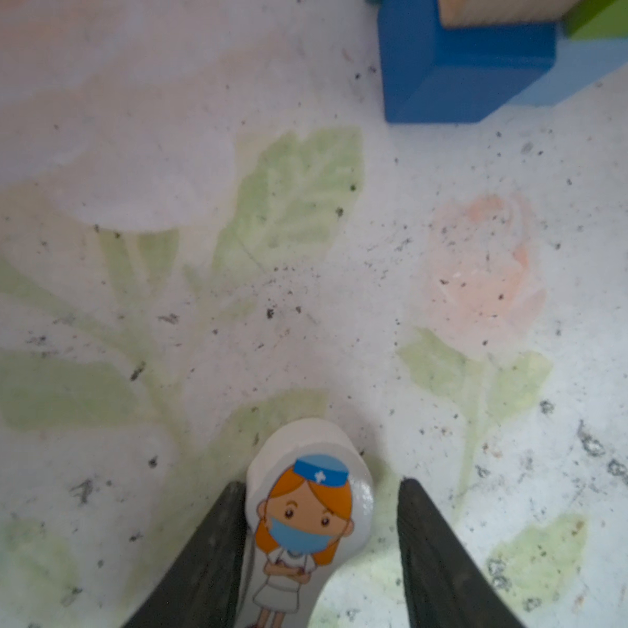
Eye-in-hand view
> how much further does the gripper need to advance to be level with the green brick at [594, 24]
29 millimetres
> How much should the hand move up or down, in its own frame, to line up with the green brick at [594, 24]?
up 103 millimetres
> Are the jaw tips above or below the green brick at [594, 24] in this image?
below
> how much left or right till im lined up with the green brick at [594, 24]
right 58 millimetres
